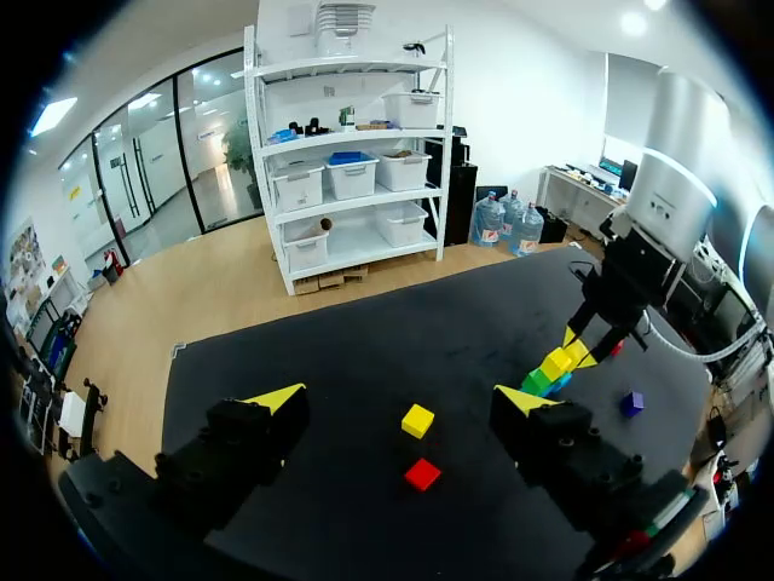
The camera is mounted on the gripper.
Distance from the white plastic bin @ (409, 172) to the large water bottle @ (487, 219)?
87.7 cm

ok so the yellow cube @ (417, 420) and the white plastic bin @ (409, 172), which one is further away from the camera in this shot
the white plastic bin

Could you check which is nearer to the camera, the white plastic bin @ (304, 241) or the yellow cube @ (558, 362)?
the yellow cube

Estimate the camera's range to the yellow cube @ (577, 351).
28.3 cm

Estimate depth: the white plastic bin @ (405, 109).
115.4 cm

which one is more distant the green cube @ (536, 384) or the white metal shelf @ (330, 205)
the white metal shelf

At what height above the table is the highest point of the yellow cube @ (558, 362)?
9.0 cm

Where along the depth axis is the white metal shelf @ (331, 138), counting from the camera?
118.9 cm

